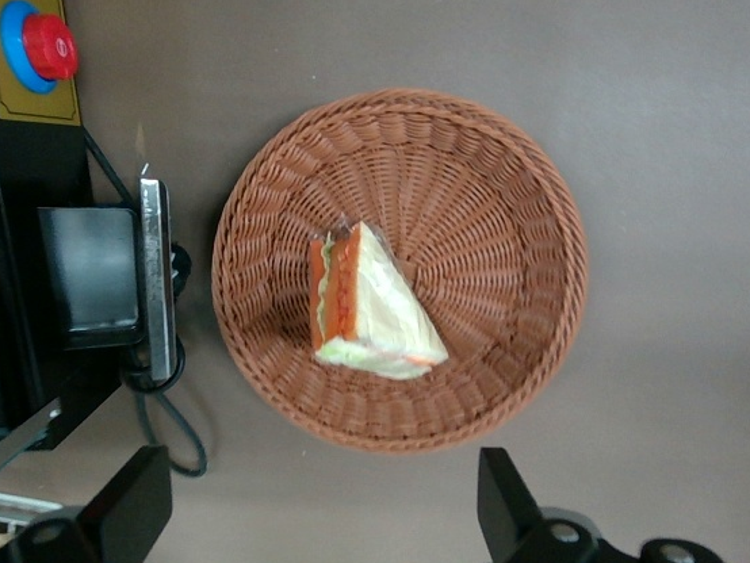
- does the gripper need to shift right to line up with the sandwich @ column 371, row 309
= Yep.
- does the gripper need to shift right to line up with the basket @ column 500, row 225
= Yep.
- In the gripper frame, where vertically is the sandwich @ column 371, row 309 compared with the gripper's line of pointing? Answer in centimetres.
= 0.3 up
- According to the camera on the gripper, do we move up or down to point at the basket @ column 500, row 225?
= up
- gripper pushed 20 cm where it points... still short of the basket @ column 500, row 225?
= Yep.
